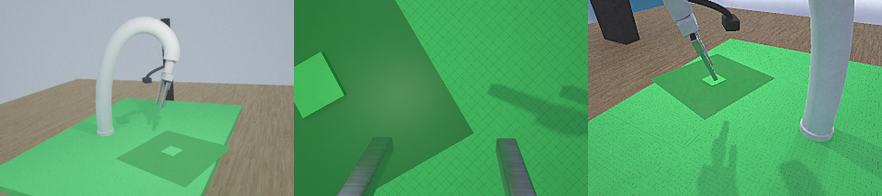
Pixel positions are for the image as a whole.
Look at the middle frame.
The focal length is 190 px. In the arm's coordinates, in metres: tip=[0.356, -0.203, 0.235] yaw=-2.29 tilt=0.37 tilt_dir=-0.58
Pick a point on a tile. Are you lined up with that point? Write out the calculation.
Tile: pixel (313, 84)
Spot straight below the gripper: (459, 103)
Error right in the image ≈ -0.208 m
Error up in the image ≈ 0.024 m
Image right, in the arm's axes = (cos(yaw), sin(yaw)) = (cos(-2.29), sin(-2.29)) = (-0.659, -0.752)
Image up, in the arm's axes = (-sin(yaw), cos(yaw)) = (0.752, -0.659)
Move = error right * image right + error up * image up = -0.208 * (-0.659, -0.752) + 0.024 * (0.752, -0.659) = (0.155, 0.141) m
Goal = tip + move = (0.356, -0.203) + (0.155, 0.141) = (0.511, -0.062) m
Length of the move = sqrt(0.155^2 + 0.141^2) = 0.210 m
Lined up (within 0.02 m)? 0.210 >= 0.02, so no
